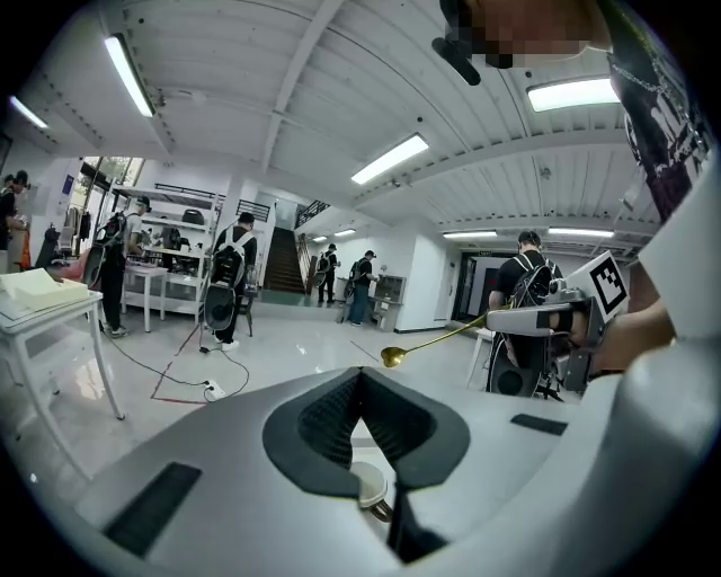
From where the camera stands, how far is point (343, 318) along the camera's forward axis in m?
3.824

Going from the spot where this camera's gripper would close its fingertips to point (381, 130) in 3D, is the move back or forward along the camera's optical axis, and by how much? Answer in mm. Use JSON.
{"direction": "forward", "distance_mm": 1487}

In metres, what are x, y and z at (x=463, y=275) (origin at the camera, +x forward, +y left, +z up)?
(5.019, -3.400, 0.353)

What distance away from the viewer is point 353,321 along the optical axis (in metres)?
3.792

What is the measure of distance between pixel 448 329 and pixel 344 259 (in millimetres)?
4092

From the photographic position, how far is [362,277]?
146.83 inches

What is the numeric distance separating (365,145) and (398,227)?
2.388 meters

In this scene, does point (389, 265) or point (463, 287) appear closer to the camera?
point (389, 265)

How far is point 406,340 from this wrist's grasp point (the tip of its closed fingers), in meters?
3.548

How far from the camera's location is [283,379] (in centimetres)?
143.7

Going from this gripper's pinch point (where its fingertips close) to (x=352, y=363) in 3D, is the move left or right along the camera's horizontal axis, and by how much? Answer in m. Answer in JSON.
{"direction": "left", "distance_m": 0.102}

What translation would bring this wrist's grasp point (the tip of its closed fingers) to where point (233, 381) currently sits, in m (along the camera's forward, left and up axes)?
(1.064, 1.114, -0.787)

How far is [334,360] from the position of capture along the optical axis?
2060 mm

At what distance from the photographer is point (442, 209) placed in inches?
126.97

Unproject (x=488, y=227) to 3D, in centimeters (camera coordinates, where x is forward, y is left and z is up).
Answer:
(300.5, -275.8, 127.0)

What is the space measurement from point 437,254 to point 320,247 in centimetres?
395.5

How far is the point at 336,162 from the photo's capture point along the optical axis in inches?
94.84

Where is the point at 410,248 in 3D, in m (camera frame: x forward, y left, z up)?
(3.782, -1.187, 0.879)

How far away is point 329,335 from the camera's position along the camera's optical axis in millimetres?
2901

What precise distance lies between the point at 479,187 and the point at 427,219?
171.0 cm

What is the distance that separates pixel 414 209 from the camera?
3513 mm

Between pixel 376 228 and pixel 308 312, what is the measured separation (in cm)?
298.5

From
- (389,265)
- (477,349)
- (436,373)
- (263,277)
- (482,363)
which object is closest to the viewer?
(477,349)

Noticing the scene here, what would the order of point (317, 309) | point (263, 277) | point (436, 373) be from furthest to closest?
point (263, 277)
point (317, 309)
point (436, 373)

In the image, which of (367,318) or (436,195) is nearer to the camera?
(436,195)

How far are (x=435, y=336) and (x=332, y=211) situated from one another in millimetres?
4416
